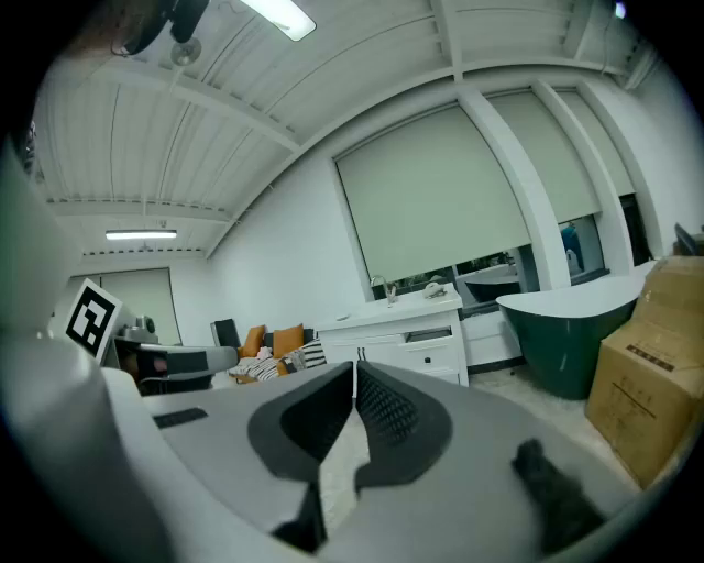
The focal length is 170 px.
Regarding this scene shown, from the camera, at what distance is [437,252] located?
56.15 inches

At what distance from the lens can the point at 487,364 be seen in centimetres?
111.2

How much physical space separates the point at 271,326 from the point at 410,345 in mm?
2260

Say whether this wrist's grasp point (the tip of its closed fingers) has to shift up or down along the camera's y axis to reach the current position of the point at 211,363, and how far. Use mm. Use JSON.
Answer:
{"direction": "down", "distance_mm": 32}

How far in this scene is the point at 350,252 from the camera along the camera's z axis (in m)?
1.637

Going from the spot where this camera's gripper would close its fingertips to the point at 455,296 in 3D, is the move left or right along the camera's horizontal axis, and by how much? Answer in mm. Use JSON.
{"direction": "right", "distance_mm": 592}

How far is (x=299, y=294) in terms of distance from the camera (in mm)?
2012

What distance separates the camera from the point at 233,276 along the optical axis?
290.9cm

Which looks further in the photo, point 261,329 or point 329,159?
point 261,329

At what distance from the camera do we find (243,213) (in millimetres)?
2603

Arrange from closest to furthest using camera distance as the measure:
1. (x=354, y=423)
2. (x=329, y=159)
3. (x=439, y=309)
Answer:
1. (x=439, y=309)
2. (x=354, y=423)
3. (x=329, y=159)

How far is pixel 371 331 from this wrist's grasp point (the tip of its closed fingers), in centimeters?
100.7

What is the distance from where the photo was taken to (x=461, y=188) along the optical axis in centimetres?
125.7

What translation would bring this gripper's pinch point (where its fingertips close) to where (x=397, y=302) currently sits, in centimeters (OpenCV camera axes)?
(37.4, 12.6, 124.6)

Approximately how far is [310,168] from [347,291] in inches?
62.53

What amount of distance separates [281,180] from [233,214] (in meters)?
1.217

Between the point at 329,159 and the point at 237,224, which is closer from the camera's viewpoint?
the point at 329,159

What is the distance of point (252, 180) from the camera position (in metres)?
2.064

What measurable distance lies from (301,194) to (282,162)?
2.009ft

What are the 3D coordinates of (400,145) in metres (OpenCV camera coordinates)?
(0.507, -1.460, 1.452)

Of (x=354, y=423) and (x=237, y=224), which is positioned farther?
(x=237, y=224)

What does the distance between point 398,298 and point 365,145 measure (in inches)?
70.15

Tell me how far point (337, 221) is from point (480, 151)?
5.313ft

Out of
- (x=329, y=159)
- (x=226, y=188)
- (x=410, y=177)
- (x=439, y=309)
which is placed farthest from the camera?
(x=226, y=188)

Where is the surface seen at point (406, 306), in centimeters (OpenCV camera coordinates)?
(37.3, 17.4, 113.4)

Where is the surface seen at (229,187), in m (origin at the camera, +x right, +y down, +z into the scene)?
(-1.918, -1.456, 2.007)

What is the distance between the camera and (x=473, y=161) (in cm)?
115.8
